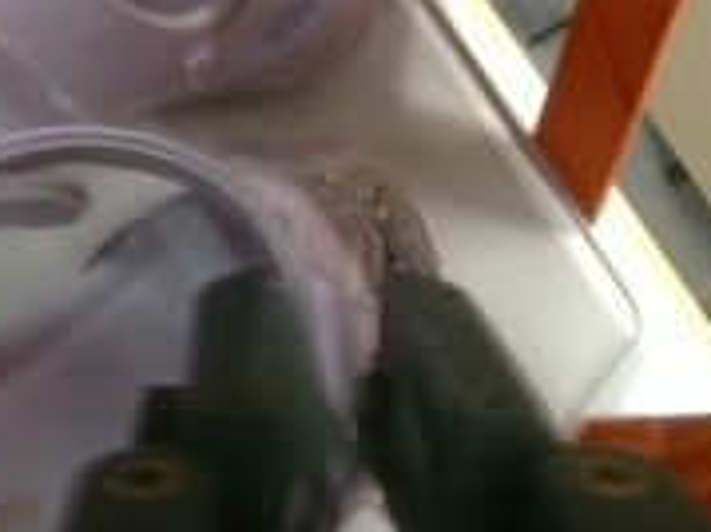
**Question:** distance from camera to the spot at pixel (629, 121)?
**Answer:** From the viewpoint of this photo, the spot at pixel (629, 121) is 29.7 cm away.

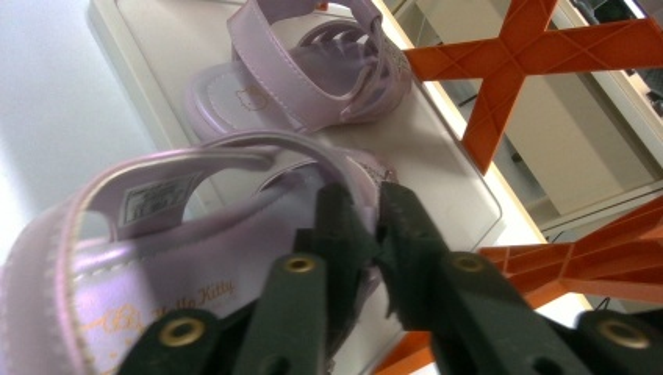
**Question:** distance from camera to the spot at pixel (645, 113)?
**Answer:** From the viewpoint of this photo, the spot at pixel (645, 113) is 110.6 cm away.

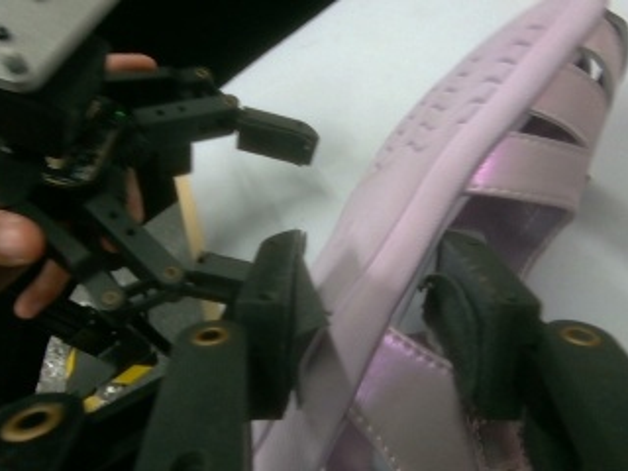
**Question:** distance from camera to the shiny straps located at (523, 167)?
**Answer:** From the viewpoint of this photo, the shiny straps located at (523, 167) is 9.3 cm away.

